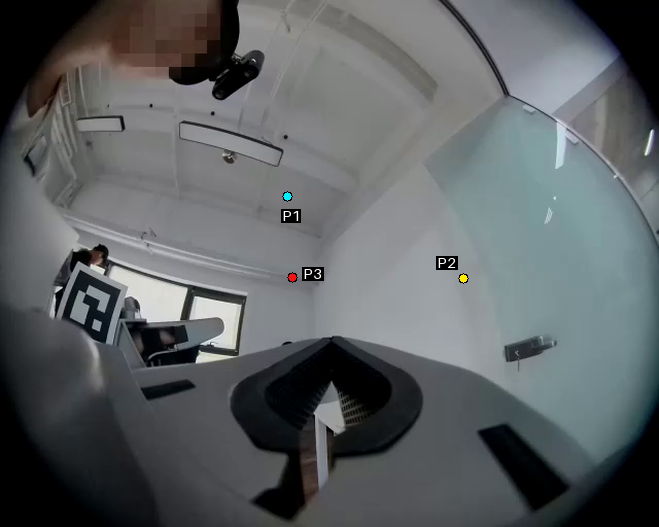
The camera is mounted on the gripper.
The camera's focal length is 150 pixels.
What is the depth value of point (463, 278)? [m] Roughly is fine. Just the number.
0.7
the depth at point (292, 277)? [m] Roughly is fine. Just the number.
2.2
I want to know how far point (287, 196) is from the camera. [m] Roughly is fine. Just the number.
2.5
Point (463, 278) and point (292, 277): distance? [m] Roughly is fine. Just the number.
2.0
